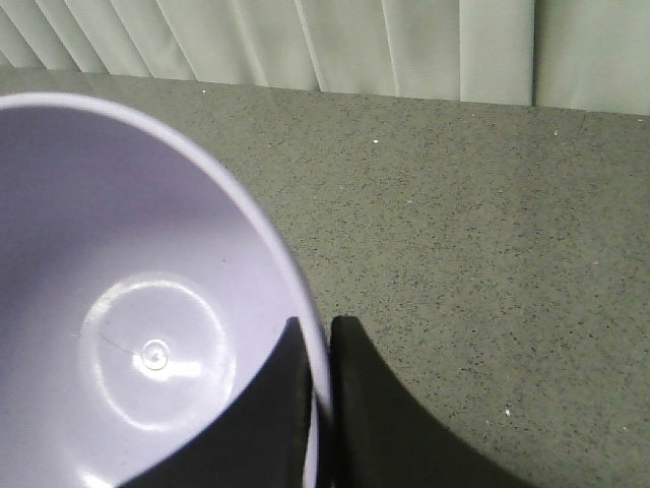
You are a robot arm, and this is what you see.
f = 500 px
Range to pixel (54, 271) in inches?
6.5
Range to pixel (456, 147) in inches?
25.2
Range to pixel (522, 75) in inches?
24.8
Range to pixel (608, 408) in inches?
15.3
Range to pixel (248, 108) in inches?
32.9
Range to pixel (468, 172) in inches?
23.9
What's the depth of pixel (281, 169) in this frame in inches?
27.8
